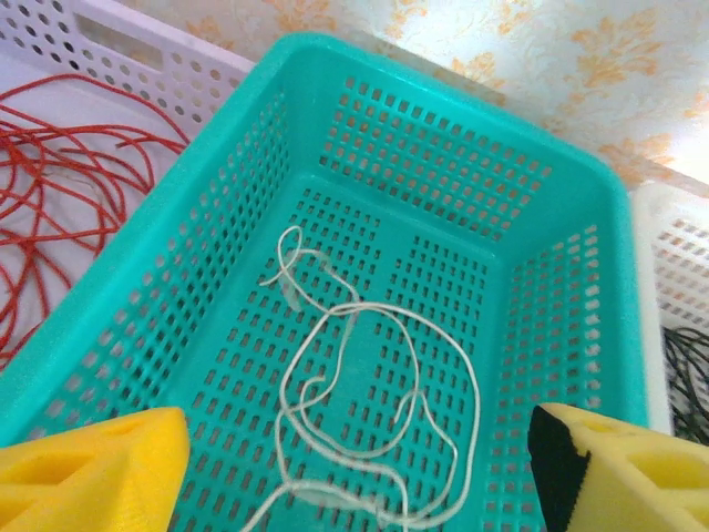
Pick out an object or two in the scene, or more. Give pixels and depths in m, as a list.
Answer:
- green basket (366, 67): 0.302 m

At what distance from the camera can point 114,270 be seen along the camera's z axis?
0.18 m

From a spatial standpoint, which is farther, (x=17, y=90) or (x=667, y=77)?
(x=17, y=90)

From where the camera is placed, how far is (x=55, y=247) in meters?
0.28

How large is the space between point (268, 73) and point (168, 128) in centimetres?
12.5

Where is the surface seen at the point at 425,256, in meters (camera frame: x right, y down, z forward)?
(0.063, -0.009, 0.356)

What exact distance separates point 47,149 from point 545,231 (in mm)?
372

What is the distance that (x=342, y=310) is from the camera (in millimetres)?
311

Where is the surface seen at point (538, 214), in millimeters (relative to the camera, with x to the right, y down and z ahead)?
(147, -41, 336)

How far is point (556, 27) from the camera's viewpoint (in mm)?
284

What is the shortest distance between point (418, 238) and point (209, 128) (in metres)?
0.19

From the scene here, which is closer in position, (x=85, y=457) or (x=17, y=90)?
(x=85, y=457)

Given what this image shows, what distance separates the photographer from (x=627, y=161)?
341mm

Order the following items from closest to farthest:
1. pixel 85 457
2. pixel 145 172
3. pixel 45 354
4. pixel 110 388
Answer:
pixel 85 457
pixel 45 354
pixel 110 388
pixel 145 172

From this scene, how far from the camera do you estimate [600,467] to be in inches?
2.59

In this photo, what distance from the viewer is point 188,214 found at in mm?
218

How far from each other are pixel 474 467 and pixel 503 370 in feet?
0.22

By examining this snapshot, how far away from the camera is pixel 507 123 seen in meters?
0.31
